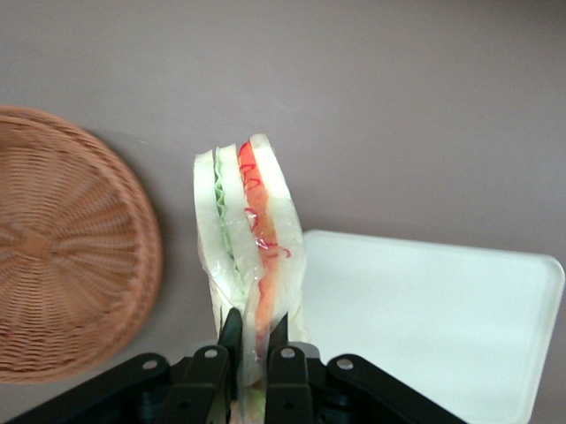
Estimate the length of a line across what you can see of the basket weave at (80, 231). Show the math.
Physical size ≈ 25.8 cm
Edges: (80, 129), (80, 370)
Size in the image = 370 - 129 = 241 px
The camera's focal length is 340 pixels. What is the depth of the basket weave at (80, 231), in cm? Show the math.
Distance = focal length × physical size / size in the image = 340 × 25.8 / 241 = 36.4 cm
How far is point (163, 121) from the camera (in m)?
0.40
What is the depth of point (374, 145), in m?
0.42
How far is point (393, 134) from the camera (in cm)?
42.2
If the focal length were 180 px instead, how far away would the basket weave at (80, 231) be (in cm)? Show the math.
Distance = focal length × physical size / size in the image = 180 × 25.8 / 241 = 19.3 cm
